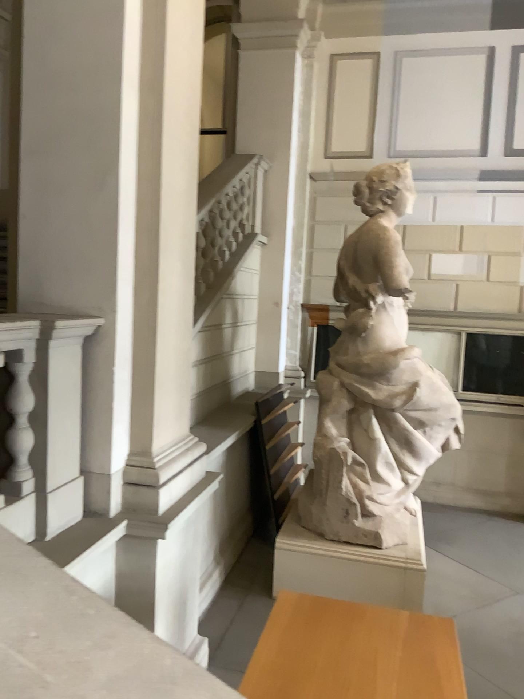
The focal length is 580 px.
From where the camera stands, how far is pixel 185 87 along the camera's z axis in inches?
124

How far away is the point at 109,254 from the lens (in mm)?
2908

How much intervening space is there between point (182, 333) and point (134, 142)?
1.02 m

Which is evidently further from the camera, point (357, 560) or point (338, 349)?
point (338, 349)

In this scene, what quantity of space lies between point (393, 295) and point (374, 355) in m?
0.52

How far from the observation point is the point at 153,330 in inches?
121

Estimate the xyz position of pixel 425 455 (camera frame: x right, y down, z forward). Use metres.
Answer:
(1.39, 0.96, 4.89)

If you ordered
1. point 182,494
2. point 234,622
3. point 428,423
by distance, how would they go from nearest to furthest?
1. point 182,494
2. point 234,622
3. point 428,423

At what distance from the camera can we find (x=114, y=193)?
2.87 meters

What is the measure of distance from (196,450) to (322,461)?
1389 mm

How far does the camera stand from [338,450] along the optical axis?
4.79 meters

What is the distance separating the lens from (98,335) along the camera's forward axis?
9.65 ft

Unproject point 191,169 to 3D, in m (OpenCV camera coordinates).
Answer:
(-0.38, -0.93, 3.15)

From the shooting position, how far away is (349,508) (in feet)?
15.5

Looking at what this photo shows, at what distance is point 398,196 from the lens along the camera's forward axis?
4938mm

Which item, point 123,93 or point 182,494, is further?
point 182,494

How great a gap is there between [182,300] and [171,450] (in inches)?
35.1

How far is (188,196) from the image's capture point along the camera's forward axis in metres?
3.10

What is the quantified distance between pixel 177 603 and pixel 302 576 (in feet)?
4.71

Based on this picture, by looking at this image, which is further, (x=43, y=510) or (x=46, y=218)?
(x=46, y=218)

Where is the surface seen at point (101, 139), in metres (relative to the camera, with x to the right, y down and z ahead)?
(-0.79, -1.00, 2.87)

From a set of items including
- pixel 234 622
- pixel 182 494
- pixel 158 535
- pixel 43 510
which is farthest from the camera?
pixel 234 622

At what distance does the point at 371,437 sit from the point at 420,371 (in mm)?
681
